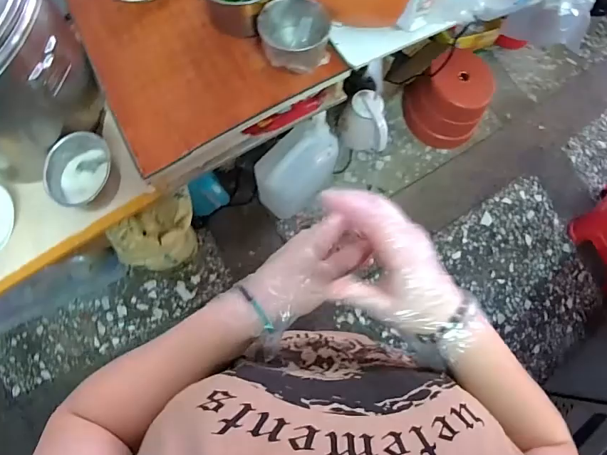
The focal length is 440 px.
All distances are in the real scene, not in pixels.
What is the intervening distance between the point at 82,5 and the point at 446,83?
111.4cm

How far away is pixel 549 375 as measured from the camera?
55.33 inches

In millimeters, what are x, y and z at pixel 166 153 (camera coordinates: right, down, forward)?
(-258, -139, 795)

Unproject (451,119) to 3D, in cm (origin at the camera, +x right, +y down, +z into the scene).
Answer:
(50.2, -36.0, 138.6)

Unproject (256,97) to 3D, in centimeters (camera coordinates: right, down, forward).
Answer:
(-9.0, -24.9, 81.1)

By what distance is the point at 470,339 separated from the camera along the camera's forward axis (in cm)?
34.4

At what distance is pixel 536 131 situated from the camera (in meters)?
1.659

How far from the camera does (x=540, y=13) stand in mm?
969

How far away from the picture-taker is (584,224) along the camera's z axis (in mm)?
1524

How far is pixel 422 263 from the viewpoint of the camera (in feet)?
1.103

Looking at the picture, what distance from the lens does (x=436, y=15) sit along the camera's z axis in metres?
0.811

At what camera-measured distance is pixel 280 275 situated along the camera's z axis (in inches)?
14.32

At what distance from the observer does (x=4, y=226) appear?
0.826 meters

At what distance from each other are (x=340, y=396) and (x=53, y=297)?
1.388m

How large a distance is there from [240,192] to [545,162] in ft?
4.112
